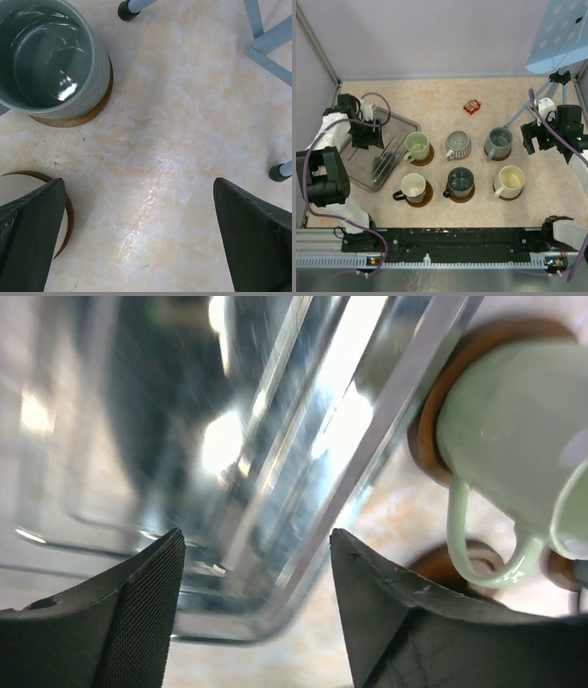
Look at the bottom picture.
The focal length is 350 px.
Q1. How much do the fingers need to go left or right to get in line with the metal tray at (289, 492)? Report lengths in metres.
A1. About 0.021 m to the right.

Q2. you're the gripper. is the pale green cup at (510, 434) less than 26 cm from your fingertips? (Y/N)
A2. Y

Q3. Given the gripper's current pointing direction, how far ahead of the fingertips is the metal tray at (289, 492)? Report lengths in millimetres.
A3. Estimated 65 mm.

